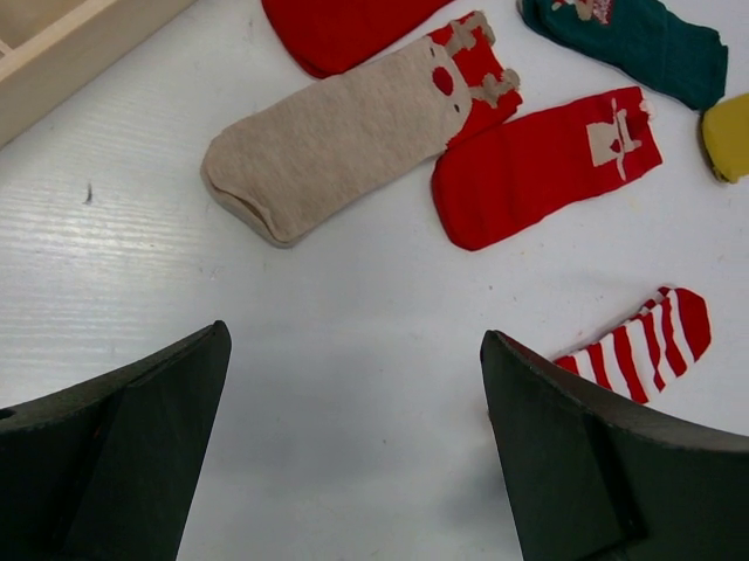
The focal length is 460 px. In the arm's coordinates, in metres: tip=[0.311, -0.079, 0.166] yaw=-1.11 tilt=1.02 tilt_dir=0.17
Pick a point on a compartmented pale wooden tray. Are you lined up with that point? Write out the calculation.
Compartmented pale wooden tray: at (59, 43)
Where the gripper would land if lowered vertically: (261, 326)
Error right in the picture ≈ -0.105 m
Error up in the picture ≈ 0.127 m
Picture right, in the arm's axes = (cos(yaw), sin(yaw)) = (cos(-1.11), sin(-1.11)) = (0.445, -0.896)
Picture up, in the arm's axes = (-sin(yaw), cos(yaw)) = (0.896, 0.445)
Move = error right × picture right + error up × picture up = -0.105 × (0.445, -0.896) + 0.127 × (0.896, 0.445) = (0.067, 0.151) m
Goal = tip + move = (0.311, -0.079) + (0.067, 0.151) = (0.378, 0.072) m
Distance to move = √(0.067² + 0.151²) = 0.165 m
Lined up (within 0.02 m)? 0.165 ≥ 0.02, so no
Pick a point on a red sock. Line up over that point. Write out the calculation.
Red sock: at (540, 163)
Where the gripper would land if lowered vertically: (261, 326)
Error right in the picture ≈ 0.209 m
Error up in the picture ≈ 0.132 m
Picture right, in the arm's axes = (cos(yaw), sin(yaw)) = (cos(-1.11), sin(-1.11)) = (0.445, -0.896)
Picture up, in the arm's axes = (-sin(yaw), cos(yaw)) = (0.896, 0.445)
Move = error right × picture right + error up × picture up = 0.209 × (0.445, -0.896) + 0.132 × (0.896, 0.445) = (0.211, -0.129) m
Goal = tip + move = (0.311, -0.079) + (0.211, -0.129) = (0.522, -0.208) m
Distance to move = √(0.211² + (-0.129)²) = 0.247 m
Already lined up (within 0.02 m)? 0.247 ≥ 0.02, so no
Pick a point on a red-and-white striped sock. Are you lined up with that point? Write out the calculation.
Red-and-white striped sock: at (651, 350)
Where the gripper would land if lowered vertically: (261, 326)
Error right in the picture ≈ 0.349 m
Error up in the picture ≈ -0.019 m
Picture right, in the arm's axes = (cos(yaw), sin(yaw)) = (cos(-1.11), sin(-1.11)) = (0.445, -0.896)
Picture up, in the arm's axes = (-sin(yaw), cos(yaw)) = (0.896, 0.445)
Move = error right × picture right + error up × picture up = 0.349 × (0.445, -0.896) + (-0.019) × (0.896, 0.445) = (0.138, -0.321) m
Goal = tip + move = (0.311, -0.079) + (0.138, -0.321) = (0.449, -0.400) m
Distance to move = √(0.138² + (-0.321)²) = 0.349 m
Lined up (within 0.02 m)? 0.349 ≥ 0.02, so no
